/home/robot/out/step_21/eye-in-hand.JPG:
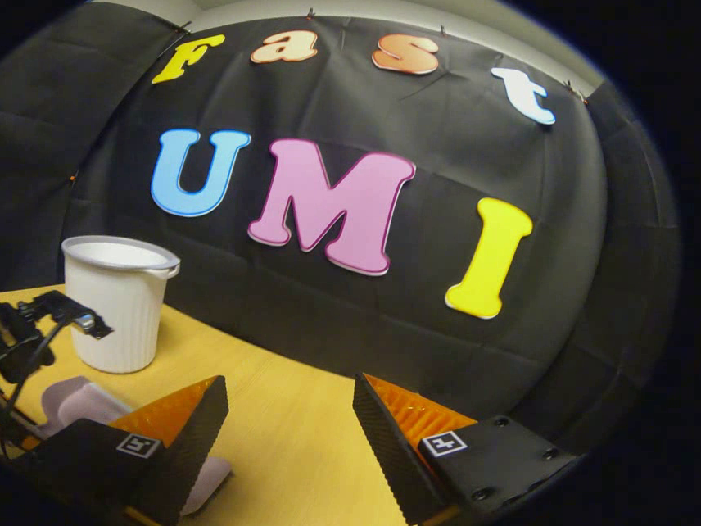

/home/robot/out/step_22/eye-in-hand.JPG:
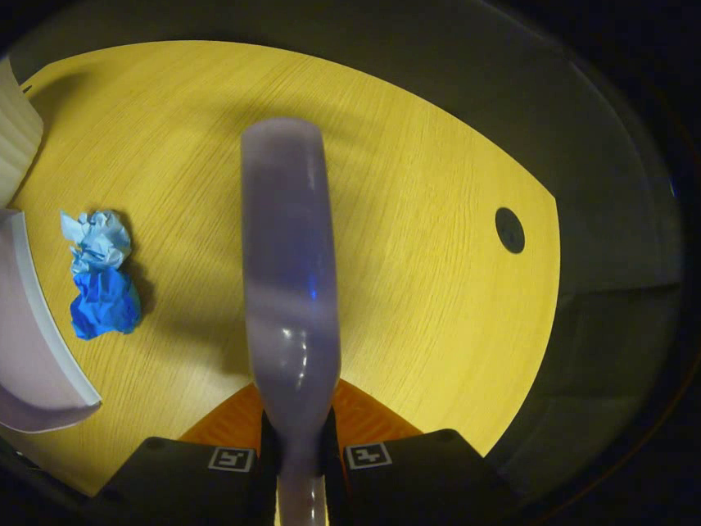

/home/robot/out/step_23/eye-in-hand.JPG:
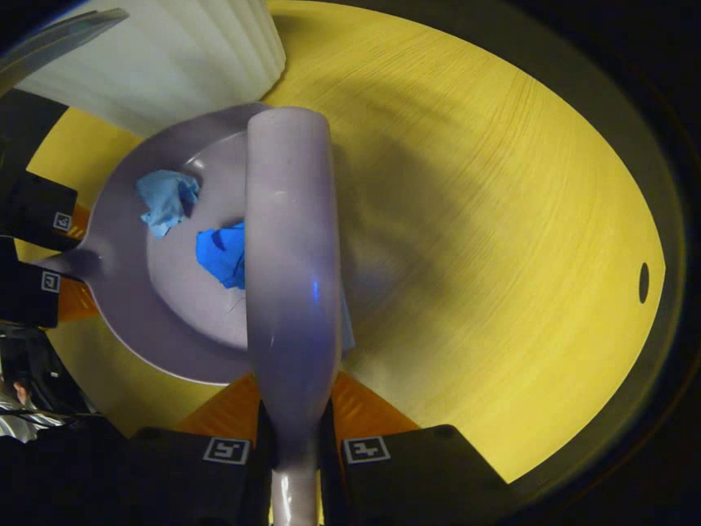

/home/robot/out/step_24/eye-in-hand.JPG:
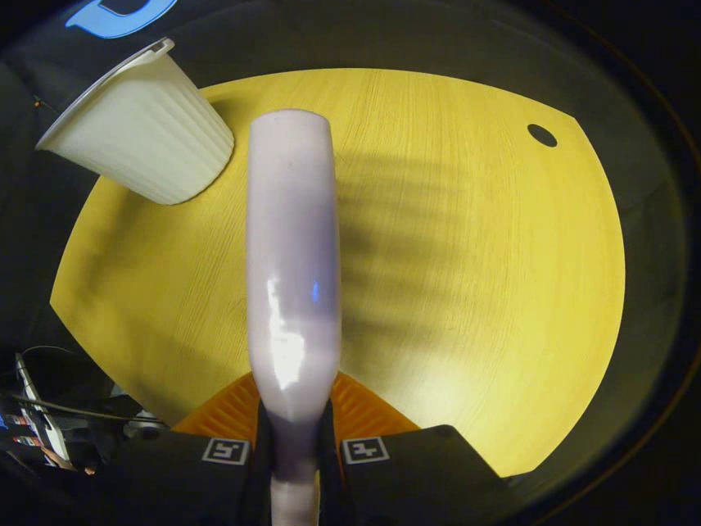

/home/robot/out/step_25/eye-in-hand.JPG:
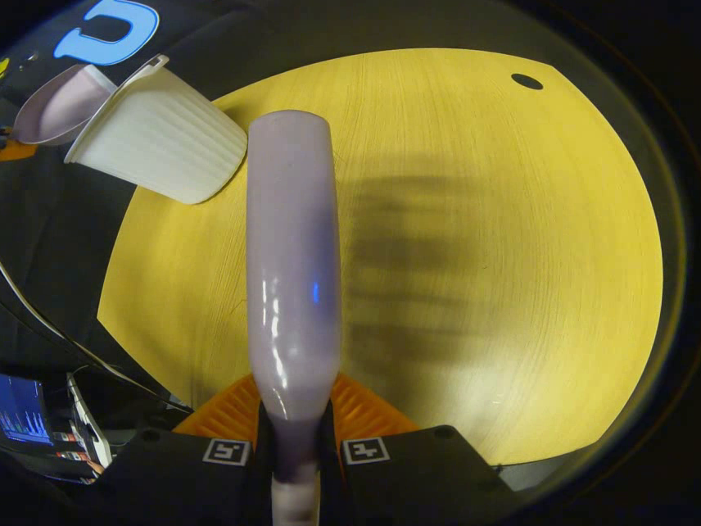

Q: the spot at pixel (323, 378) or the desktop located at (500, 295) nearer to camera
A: The spot at pixel (323, 378) is closest.
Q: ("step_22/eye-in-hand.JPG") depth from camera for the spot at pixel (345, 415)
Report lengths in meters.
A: 0.089 metres from the camera.
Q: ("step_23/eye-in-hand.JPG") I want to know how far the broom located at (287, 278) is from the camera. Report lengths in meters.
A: 0.088 metres.
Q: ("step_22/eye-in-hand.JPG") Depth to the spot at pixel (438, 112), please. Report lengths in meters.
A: The spot at pixel (438, 112) sits about 0.226 metres away.
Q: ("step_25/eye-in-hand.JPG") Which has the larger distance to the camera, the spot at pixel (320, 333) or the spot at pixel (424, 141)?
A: The spot at pixel (424, 141) is the farther one.
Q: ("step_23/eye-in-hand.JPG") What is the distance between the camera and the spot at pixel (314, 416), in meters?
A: Approximately 0.090 metres.
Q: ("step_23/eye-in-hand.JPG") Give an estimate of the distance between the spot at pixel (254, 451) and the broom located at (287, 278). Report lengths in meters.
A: About 0.069 metres, straight-line.
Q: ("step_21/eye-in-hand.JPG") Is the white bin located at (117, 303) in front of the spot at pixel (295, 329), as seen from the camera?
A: yes
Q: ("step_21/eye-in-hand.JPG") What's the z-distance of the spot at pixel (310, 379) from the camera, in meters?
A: Looks like 0.547 metres.
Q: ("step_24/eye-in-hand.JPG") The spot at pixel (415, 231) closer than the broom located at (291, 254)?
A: no
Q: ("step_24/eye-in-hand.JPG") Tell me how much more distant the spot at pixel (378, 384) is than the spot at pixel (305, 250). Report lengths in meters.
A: My estimate is 0.102 metres.
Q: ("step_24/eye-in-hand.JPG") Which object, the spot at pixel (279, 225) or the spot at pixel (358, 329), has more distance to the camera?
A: The spot at pixel (358, 329) is more distant.
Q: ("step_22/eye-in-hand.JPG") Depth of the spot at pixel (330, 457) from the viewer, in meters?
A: That's 0.063 metres.
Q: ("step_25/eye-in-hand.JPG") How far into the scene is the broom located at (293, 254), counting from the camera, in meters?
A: Roughly 0.090 metres.
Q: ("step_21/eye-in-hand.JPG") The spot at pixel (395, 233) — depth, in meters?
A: The spot at pixel (395, 233) sits about 0.550 metres away.
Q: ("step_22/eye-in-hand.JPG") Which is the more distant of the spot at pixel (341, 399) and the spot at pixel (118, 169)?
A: I think the spot at pixel (118, 169).
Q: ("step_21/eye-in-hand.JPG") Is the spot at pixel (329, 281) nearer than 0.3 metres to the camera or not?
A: no
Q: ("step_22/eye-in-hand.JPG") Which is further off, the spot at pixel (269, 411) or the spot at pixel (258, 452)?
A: It would be the spot at pixel (269, 411).
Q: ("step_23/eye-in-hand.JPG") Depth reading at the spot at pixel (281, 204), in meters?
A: 0.091 metres or so.
